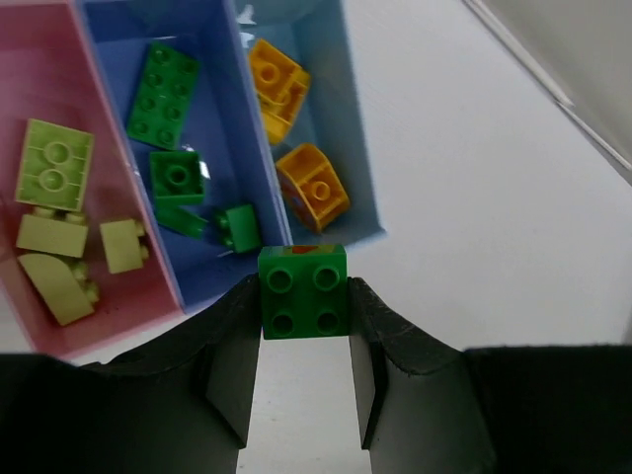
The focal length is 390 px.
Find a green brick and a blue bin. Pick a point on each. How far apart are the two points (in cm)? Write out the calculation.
Green brick: pixel (301, 276), depth ≈ 13.3 cm
Blue bin: pixel (222, 127), depth ≈ 28.2 cm
Gap across the image ≈ 11.6 cm
Depth gap = 28.2 − 13.3 = 14.9 cm
Total distance = √(gap across the image² + depth gap²) = √(11.6² + 14.9²) = 18.9 cm
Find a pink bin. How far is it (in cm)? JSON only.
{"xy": [49, 76], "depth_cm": 23.0}
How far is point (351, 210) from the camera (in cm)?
30.5
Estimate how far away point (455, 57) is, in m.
0.381
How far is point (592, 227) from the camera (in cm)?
55.5
